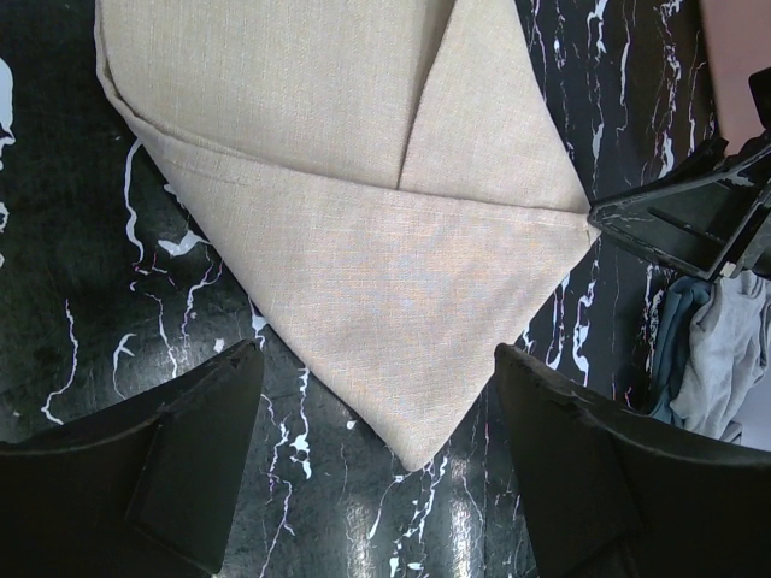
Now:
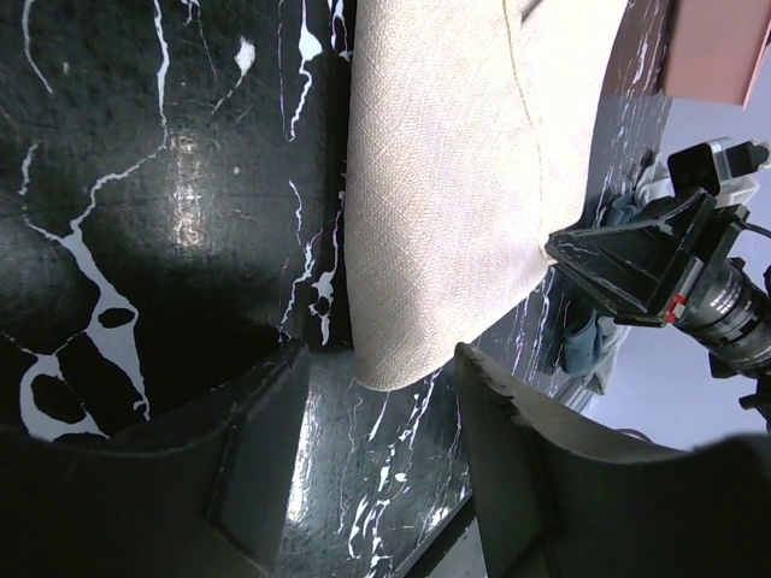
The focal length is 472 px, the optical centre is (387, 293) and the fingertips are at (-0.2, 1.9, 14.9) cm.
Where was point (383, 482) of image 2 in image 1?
[395, 570]
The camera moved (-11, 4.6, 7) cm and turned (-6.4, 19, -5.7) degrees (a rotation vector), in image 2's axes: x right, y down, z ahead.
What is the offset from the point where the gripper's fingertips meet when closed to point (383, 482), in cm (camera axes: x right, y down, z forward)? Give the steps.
Match in image 1: (395, 570)
Lens distortion: small
Corrected for the turn = (395, 570) rotated by (6.4, -19, 5.7) degrees = (212, 508)
Shift in x = 212 - 383 = -171 px
Pixels from centre = 212 - 387 = -175 px
Depth = (focal length * move right - pixels from centre * move ahead) / shift = (472 * (-11) - (-175) * 7) / (-171) = (-5192 - (-1225)) / (-171) = -3967 / (-171) = 23.2 cm
Right of the camera = (x - centre x) * depth / focal length = (383 - 387) * 23.2 / 472 = -0.2 cm
Down from the camera = (y - centre y) * depth / focal length = (482 - 293) * 23.2 / 472 = 9.3 cm
From the fingertips = (right, down, depth) - fingertips = (-0.2, 9.3, 23.2) - (-0.2, 1.9, 14.9) = (0.0, 7.4, 8.3) cm
Between the fingers? no
